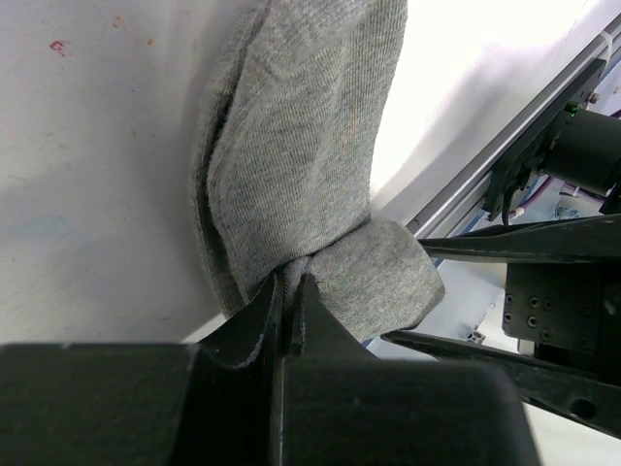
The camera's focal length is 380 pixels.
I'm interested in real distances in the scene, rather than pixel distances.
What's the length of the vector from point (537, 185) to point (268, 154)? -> Approximately 17.7 in
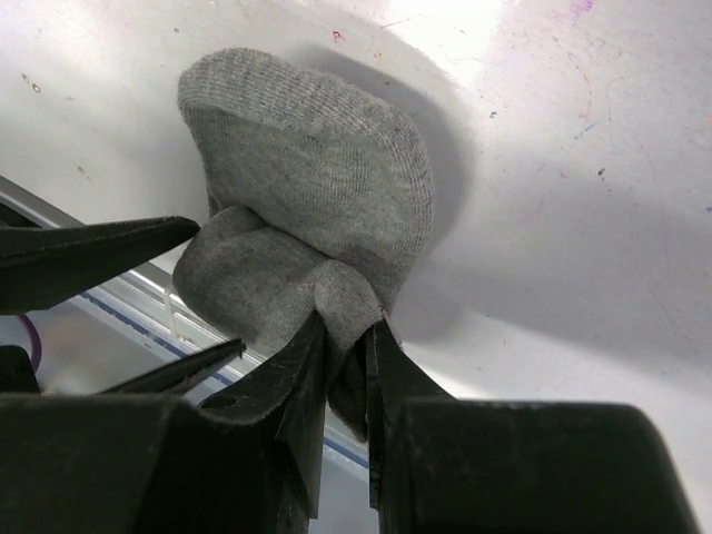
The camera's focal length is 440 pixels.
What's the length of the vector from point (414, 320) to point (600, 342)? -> Approximately 2.6 in
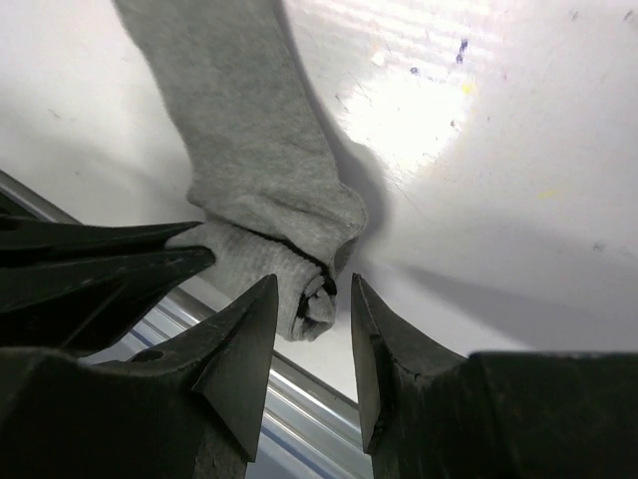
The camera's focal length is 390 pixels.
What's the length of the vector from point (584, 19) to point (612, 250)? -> Approximately 2.6 in
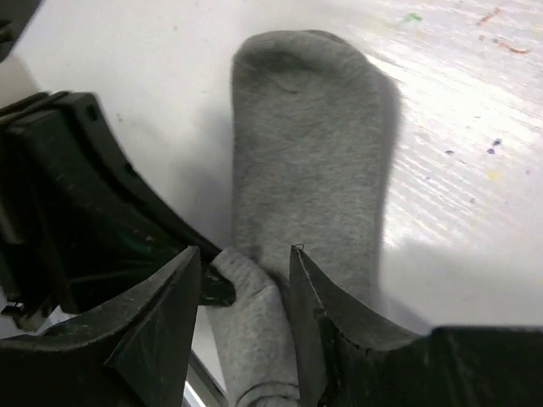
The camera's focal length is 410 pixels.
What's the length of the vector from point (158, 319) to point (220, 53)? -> Approximately 7.9 in
